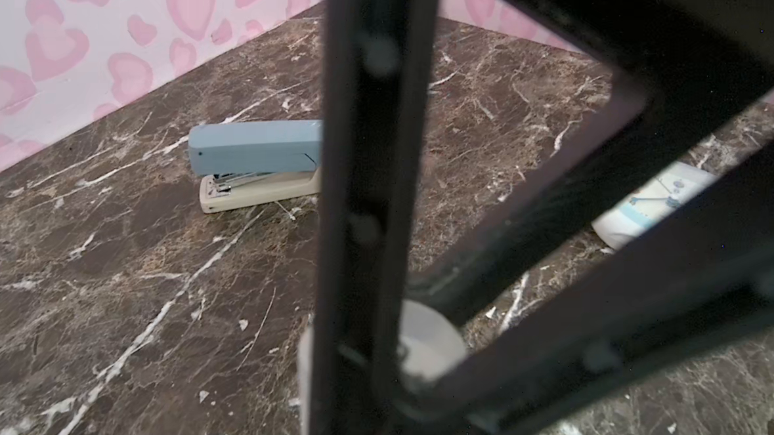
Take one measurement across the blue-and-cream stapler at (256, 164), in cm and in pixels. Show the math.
True size ≈ 6.8 cm
Edge pixels: (254, 122), (258, 203)
Size in the image = √((258 − 254)² + (203 − 122)²) = 81 px
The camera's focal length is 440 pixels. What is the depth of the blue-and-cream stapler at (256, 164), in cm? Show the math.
Distance from the camera = focal length × true size ÷ size in the image = 440 × 6.8 ÷ 81 = 36.9 cm
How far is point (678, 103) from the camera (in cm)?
6.6
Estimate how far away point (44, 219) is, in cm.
40.6
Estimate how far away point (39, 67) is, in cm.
48.6
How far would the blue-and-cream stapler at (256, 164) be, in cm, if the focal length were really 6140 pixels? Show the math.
Distance from the camera = focal length × true size ÷ size in the image = 6140 × 6.8 ÷ 81 = 515.5 cm
